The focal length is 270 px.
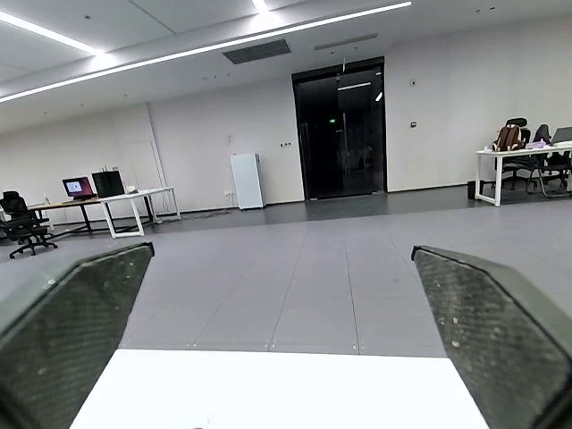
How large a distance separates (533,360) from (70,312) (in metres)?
0.10

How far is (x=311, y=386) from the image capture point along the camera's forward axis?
36.3 cm

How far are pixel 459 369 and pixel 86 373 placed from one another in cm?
9.7

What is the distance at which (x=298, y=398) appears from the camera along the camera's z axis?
1.142 feet

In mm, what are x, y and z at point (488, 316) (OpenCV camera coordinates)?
(48, 20, 63)

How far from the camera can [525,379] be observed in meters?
0.05

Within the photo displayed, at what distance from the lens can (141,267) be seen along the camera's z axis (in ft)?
0.30

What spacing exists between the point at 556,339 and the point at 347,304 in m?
1.92

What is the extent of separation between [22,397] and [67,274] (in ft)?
0.08

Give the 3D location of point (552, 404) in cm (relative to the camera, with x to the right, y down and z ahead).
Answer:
(4.7, 3.0, 4.6)

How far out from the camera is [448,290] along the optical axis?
0.256 feet

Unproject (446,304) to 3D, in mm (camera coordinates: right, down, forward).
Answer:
(47, 21, 79)

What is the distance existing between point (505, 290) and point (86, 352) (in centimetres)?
9.8

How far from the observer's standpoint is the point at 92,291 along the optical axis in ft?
0.23

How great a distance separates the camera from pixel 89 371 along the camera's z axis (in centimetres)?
6.7

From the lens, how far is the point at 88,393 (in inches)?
2.62

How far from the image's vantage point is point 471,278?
0.07m
